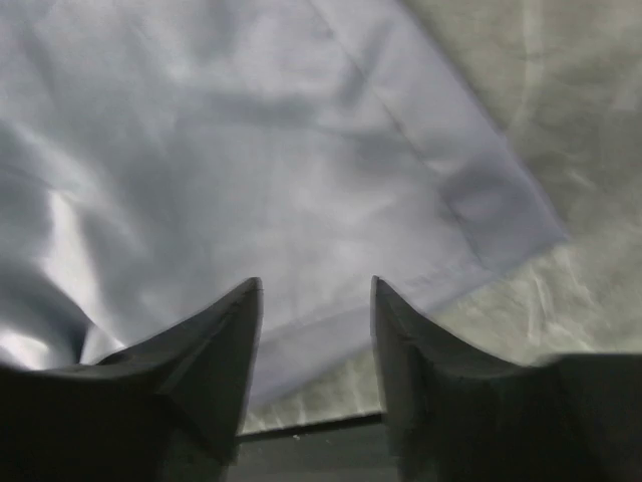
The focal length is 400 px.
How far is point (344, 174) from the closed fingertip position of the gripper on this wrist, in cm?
5.8

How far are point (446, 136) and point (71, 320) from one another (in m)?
0.28

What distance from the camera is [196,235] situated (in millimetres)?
231

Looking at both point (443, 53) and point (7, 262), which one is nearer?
point (443, 53)

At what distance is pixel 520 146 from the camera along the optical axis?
0.15m

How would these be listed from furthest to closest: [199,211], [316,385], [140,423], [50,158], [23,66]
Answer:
[316,385], [199,211], [50,158], [23,66], [140,423]

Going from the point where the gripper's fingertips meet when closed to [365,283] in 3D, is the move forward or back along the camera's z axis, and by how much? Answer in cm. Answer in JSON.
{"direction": "forward", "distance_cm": 5.3}

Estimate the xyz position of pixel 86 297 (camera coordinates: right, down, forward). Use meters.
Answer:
(-0.163, 0.039, 0.261)

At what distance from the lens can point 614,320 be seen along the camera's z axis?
16.7 centimetres

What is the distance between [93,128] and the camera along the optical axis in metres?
0.17

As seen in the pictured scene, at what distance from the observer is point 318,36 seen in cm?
14.6

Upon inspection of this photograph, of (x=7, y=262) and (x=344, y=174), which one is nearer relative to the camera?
(x=344, y=174)

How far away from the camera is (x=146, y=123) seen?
17.7 cm

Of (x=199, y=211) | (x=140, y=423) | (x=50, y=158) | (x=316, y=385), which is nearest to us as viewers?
(x=140, y=423)

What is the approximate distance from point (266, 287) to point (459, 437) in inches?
7.22

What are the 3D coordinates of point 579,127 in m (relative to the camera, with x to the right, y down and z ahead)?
(0.091, -0.041, 0.142)

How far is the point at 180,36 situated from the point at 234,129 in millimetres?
44

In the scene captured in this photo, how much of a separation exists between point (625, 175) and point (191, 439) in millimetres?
163

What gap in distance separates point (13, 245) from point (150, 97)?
128 mm

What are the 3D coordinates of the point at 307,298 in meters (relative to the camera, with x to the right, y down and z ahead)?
(-0.012, 0.034, 0.222)

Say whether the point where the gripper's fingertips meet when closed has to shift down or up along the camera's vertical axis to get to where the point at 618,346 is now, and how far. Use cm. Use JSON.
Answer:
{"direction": "down", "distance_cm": 2.9}

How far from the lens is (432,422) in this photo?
60mm

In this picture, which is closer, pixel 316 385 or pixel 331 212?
pixel 331 212

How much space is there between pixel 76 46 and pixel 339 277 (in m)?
0.15

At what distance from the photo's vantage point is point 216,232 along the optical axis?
225mm

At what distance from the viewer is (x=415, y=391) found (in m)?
0.07

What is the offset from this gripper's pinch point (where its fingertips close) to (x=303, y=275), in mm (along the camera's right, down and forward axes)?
(-9, 2, 67)
